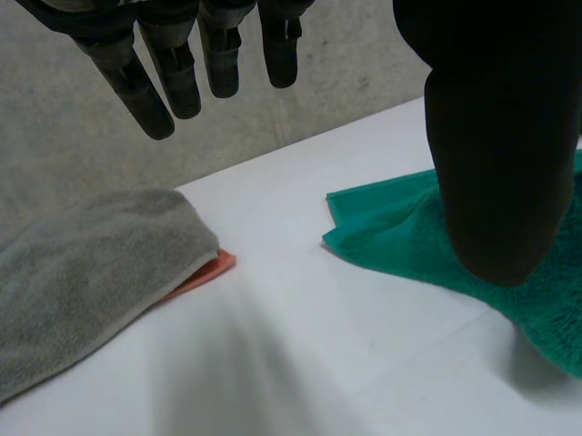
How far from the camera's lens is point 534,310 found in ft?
0.75

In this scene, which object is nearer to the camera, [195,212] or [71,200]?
[195,212]

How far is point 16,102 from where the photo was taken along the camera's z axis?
0.53 metres

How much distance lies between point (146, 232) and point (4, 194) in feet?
1.26

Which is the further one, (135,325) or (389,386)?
(135,325)

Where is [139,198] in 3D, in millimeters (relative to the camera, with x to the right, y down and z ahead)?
(-183, -27, 428)

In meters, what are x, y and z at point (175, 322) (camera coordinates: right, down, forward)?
(-0.105, 0.091, 0.321)

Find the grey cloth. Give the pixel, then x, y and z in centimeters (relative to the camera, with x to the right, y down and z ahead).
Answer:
[82, 263], at (-19.6, 4.0, 33.1)

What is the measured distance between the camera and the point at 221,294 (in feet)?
1.12

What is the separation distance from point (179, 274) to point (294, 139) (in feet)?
1.52

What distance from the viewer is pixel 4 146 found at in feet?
1.80

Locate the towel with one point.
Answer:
(537,291)

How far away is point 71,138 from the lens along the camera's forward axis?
0.58 m

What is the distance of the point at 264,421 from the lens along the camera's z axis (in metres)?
0.22

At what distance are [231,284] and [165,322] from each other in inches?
2.74

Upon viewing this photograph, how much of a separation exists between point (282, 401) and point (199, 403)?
0.192 ft

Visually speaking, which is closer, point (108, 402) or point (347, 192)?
point (108, 402)

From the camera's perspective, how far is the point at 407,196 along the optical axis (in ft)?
1.41

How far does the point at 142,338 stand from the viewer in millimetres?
312
